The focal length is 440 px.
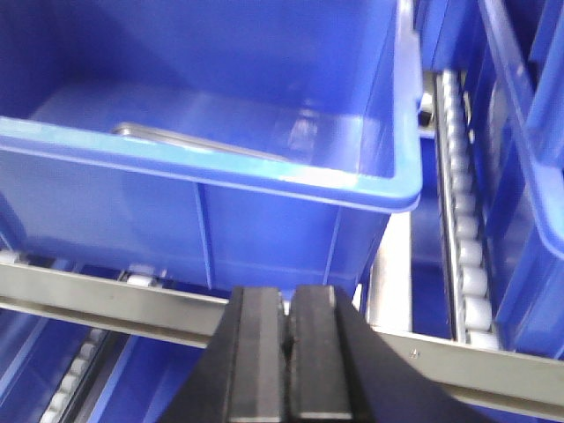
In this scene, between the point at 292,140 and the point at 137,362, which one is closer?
the point at 292,140

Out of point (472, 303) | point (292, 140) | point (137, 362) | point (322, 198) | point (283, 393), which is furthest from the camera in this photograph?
point (137, 362)

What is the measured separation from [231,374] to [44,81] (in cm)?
62.6

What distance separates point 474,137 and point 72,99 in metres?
0.538

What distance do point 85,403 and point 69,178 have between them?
613 mm

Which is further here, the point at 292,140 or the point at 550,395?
the point at 292,140

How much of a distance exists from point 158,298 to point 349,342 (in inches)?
13.80

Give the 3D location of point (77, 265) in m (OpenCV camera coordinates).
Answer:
(-0.197, 0.066, 0.425)

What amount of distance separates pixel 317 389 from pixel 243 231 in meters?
0.260

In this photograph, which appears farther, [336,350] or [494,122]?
[494,122]

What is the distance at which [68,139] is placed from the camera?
284 mm

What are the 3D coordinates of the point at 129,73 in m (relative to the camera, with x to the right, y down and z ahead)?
(-0.219, -0.179, 0.634)

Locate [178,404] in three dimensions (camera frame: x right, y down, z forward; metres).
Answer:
(-0.017, 0.034, 0.072)

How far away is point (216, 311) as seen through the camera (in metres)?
0.403

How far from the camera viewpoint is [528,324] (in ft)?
1.068

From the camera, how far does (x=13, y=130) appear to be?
28.7cm

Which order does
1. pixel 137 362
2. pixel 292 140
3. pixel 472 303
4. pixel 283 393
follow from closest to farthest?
pixel 283 393 < pixel 472 303 < pixel 292 140 < pixel 137 362

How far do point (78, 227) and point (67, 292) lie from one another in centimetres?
9.0

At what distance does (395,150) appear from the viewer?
0.943 feet

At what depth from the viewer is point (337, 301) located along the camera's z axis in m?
0.107

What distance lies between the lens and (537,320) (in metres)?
0.318

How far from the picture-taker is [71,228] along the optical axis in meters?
0.380

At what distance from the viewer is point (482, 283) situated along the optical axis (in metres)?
0.410
